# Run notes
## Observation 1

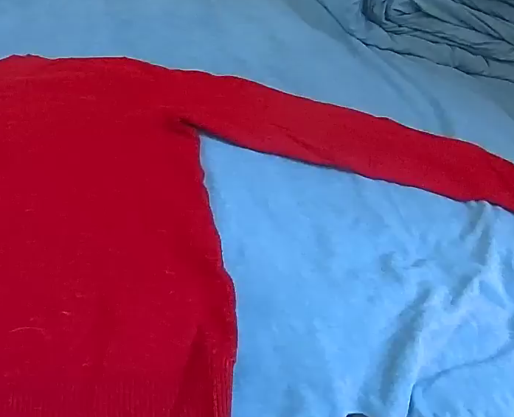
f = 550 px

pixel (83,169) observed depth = 20.7 in
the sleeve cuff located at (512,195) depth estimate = 23.6 in
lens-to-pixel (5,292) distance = 15.2 in
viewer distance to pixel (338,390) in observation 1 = 14.6 in
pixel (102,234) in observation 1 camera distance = 18.0 in
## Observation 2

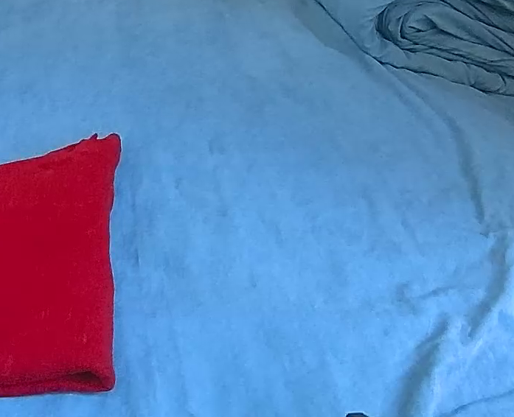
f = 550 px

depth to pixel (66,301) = 13.8 in
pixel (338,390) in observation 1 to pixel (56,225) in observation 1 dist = 10.8 in
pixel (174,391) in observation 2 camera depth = 13.3 in
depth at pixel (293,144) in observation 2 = 24.0 in
